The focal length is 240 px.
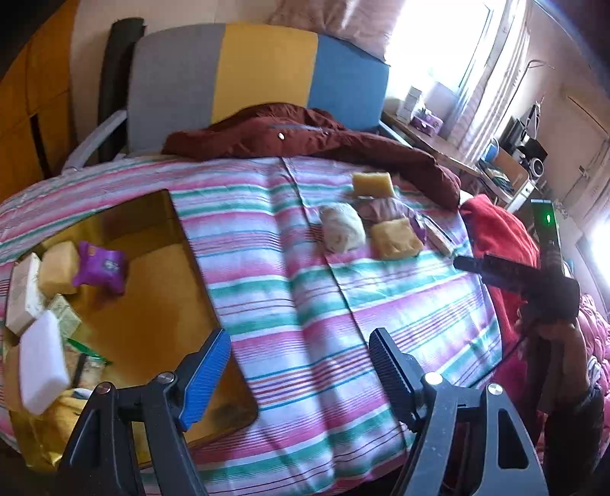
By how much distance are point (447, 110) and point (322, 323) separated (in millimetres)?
1823

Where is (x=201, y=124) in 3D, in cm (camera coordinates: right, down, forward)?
(-39.5, -56.5, 75.4)

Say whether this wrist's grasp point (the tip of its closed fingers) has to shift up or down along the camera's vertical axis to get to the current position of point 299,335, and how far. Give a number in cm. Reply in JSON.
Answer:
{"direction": "down", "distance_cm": 3.8}

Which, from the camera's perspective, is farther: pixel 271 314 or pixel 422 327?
pixel 422 327

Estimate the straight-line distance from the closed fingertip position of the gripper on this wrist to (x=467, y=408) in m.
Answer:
0.097

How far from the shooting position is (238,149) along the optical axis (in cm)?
38.5

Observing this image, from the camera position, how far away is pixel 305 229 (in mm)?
325

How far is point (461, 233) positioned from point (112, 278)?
65.3 cm

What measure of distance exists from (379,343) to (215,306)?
0.179m

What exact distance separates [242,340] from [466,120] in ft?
6.113

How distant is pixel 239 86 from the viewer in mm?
687

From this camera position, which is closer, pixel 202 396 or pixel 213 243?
pixel 202 396

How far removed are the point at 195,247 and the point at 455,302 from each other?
395 mm

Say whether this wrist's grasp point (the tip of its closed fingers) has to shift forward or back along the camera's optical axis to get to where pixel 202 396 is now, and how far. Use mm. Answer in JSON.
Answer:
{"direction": "back", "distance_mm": 52}

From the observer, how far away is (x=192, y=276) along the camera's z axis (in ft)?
0.808

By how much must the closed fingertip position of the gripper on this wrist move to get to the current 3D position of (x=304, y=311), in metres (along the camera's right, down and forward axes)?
(0.005, 0.015, 0.126)

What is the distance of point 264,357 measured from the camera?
0.211 metres

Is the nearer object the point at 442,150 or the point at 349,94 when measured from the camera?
the point at 349,94

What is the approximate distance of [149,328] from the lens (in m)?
0.199

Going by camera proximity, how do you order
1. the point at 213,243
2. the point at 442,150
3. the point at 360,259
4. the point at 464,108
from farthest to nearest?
the point at 464,108, the point at 442,150, the point at 360,259, the point at 213,243

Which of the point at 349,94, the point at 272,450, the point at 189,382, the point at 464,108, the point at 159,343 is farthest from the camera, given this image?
the point at 464,108

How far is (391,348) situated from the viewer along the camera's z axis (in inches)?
3.74

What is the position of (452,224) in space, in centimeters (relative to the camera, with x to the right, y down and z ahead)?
(37.7, -10.3, 48.4)

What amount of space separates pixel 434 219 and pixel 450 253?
12.6cm

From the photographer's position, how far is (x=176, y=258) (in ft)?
0.837

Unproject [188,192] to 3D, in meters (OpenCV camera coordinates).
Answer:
(-0.174, -0.115, 0.325)

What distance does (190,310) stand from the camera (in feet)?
0.733
